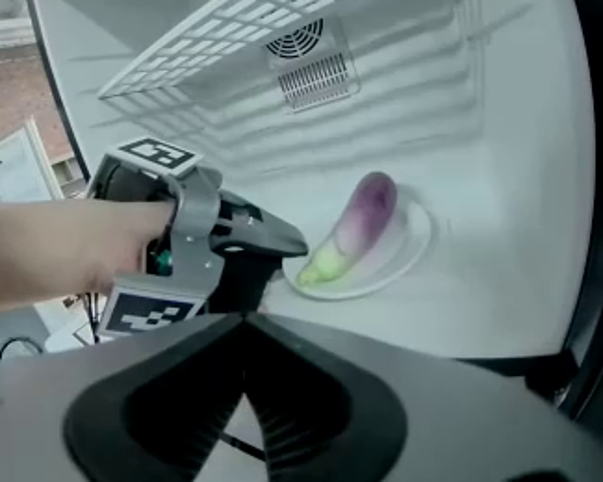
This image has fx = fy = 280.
Operator: Distance of the eggplant located at column 362, row 221 from camera < 66cm? (Y/N)
Robot: Y
Operator: What's the z-distance of the plate located at column 396, row 266 from the camera?
Robot: Roughly 26.0cm
Operator: Estimate the distance between the camera and the spot at column 331, row 225.
Robot: Roughly 37.5cm
Operator: Which one is more in the foreground, the spot at column 422, row 134 or the spot at column 353, row 317?
Robot: The spot at column 353, row 317
Operator: What is the distance between the camera and the spot at column 93, row 264?
Robot: Roughly 15.1cm
Operator: I'm checking: the spot at column 334, row 80 further than 50cm from the camera? (Y/N)
Robot: N
Operator: How far off is the spot at column 34, row 108 from whoever took this picture?
Robot: Roughly 170.0cm
